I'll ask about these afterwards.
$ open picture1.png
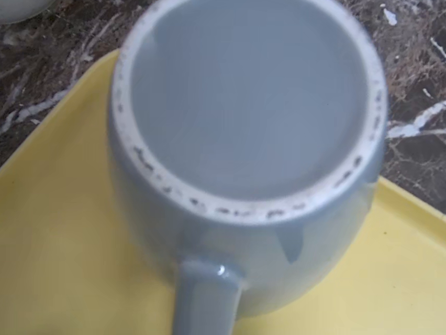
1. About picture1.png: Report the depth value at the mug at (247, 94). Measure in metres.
0.070m, roughly.
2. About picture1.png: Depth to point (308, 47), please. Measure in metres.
Somewhere near 0.072m.
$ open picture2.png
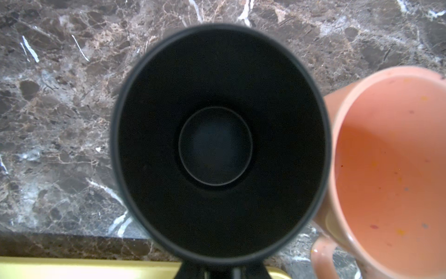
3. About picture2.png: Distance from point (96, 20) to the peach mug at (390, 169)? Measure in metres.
It comes to 0.278m.
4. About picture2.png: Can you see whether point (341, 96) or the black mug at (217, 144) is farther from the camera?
Farther: the black mug at (217, 144)
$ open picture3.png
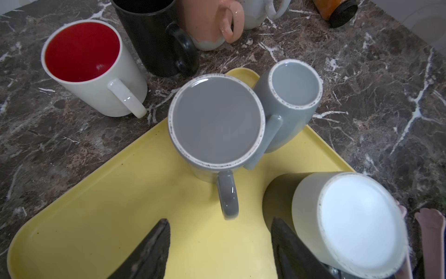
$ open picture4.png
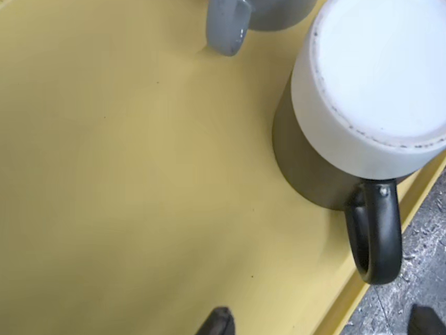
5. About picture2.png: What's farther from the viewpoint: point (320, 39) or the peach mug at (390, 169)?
The farther one is point (320, 39).
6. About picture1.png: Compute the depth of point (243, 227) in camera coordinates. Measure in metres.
0.060m or so.
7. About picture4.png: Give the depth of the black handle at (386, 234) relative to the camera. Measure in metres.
0.141m, roughly.
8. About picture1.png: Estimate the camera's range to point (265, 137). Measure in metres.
Maybe 0.066m.
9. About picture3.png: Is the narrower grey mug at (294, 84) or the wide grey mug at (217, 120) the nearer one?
That would be the wide grey mug.
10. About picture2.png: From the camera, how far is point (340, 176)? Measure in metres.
The camera is 0.152m from point (340, 176).
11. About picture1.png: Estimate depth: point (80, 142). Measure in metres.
About 0.176m.
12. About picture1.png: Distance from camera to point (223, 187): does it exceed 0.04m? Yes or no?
yes
